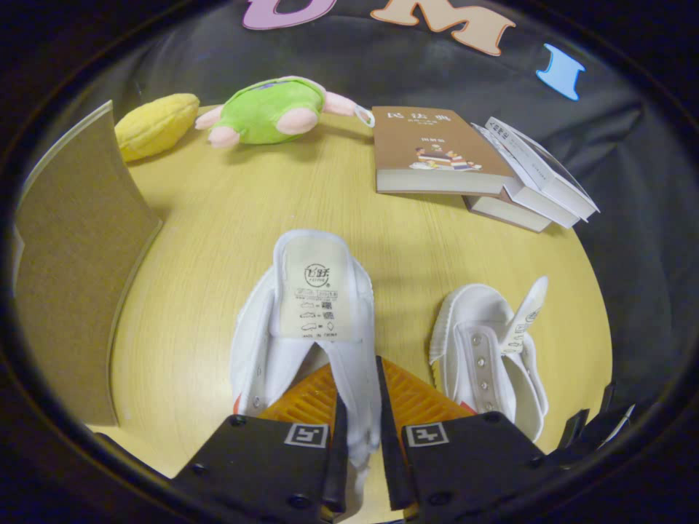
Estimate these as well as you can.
(1) How far away from the viewer does the counter at (208, 240) sit? I need it in metres.
Solution: 0.20 metres
(2) the camera and the point at (247, 241) less than 0.09 metres apart?
Solution: no
(3) how far away is the point at (477, 426) from the camera in this shot
I need it in metres.
Solution: 0.06 metres
